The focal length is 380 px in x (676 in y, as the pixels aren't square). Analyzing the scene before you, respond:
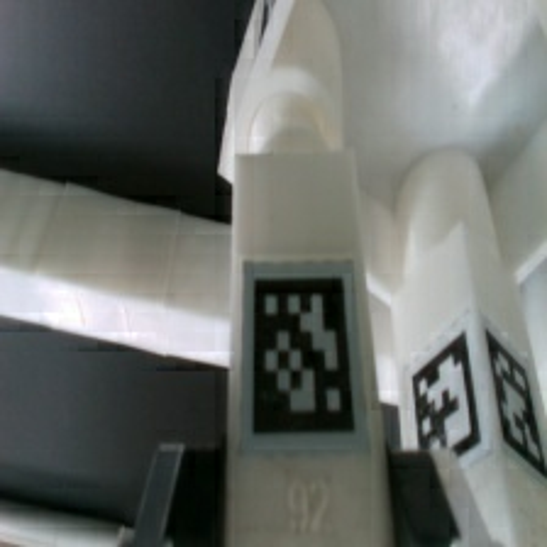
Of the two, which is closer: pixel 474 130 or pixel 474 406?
pixel 474 406

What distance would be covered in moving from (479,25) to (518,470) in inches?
3.07

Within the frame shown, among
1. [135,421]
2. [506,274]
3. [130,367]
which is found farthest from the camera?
[135,421]

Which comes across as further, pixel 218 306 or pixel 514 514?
pixel 218 306

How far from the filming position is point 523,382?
0.11 m

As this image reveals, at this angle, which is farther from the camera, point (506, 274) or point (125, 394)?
point (125, 394)

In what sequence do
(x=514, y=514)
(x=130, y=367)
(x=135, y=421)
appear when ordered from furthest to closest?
(x=135, y=421), (x=130, y=367), (x=514, y=514)

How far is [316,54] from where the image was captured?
109 mm

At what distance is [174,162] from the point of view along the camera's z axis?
0.16 m

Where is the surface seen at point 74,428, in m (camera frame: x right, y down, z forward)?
(-0.137, 0.061, 0.262)

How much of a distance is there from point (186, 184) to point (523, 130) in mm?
130

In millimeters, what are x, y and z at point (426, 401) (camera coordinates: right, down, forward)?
(44, 22, 114)

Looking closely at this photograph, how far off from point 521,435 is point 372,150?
76mm

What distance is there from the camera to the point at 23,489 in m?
0.31

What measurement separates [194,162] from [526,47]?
12.1 cm

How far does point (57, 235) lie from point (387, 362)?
0.446 feet

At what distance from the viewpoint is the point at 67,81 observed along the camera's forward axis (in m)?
0.14

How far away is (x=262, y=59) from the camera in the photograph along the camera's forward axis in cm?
10.3

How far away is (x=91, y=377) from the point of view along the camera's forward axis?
0.764 ft

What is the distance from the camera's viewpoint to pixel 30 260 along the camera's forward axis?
0.15 m

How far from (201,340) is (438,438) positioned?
89mm

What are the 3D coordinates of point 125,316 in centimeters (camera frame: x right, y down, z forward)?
(-5.9, 1.0, 15.0)

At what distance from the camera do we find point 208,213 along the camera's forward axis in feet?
0.55
